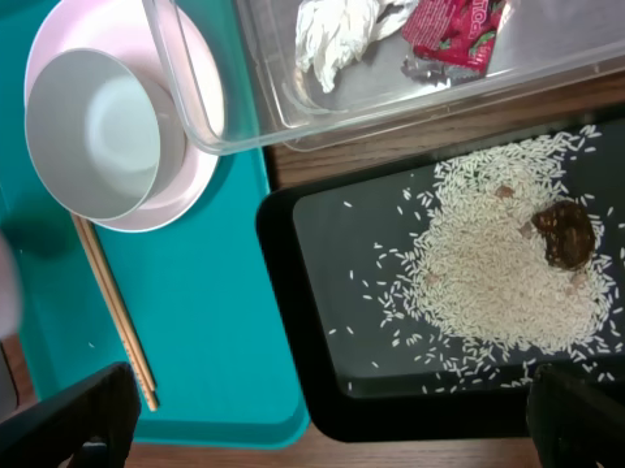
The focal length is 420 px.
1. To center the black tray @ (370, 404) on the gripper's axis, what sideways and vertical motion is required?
You'd go 3.0 centimetres to the right and 18.8 centimetres down.
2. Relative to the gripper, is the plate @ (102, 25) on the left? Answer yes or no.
Yes
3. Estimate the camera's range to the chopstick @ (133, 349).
Around 38.9 centimetres.
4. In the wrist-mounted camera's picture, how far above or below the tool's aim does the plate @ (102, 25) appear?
Around 8.3 centimetres up, I think.
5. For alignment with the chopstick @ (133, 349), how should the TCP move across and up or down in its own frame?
In gripper coordinates, pointing the fingers straight at the chopstick @ (133, 349) calls for a shift of 18.4 centimetres to the left and 18.9 centimetres down.
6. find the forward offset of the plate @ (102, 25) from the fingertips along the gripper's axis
Approximately 28.8 centimetres.
